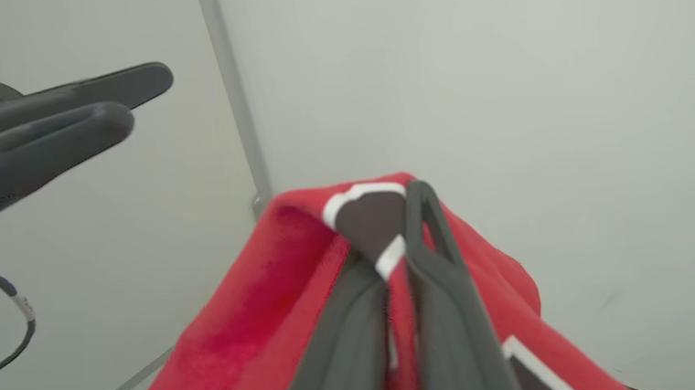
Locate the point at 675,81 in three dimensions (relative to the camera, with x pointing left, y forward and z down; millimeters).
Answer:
(-300, 385, -104)

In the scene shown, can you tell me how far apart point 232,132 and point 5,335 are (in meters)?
0.408

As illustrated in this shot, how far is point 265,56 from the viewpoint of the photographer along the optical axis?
0.729 metres

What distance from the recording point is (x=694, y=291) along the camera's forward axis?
455mm

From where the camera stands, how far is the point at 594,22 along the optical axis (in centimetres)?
40.8

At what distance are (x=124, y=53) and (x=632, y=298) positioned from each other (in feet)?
2.363

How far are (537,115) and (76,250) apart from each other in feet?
1.997

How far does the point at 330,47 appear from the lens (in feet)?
2.091

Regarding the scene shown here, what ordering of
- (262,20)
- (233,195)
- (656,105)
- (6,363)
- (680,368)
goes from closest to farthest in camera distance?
(656,105) < (680,368) < (6,363) < (262,20) < (233,195)

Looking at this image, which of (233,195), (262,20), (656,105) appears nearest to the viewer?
(656,105)

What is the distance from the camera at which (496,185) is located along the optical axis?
560 millimetres

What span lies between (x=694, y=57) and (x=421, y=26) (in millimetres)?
283

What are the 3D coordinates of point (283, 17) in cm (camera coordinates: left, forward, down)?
(9.2, 66.8, -26.3)

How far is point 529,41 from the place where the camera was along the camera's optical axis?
45.7cm

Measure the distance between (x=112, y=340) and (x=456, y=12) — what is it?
648mm

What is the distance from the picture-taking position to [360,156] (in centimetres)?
69.1

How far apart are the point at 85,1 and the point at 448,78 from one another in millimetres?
471

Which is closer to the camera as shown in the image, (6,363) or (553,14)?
(553,14)

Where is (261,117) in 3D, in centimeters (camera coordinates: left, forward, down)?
(14.6, 79.8, -13.7)

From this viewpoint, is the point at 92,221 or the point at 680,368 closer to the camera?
the point at 680,368

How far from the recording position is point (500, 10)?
18.19 inches

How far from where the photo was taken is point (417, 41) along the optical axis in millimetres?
544

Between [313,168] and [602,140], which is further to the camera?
[313,168]
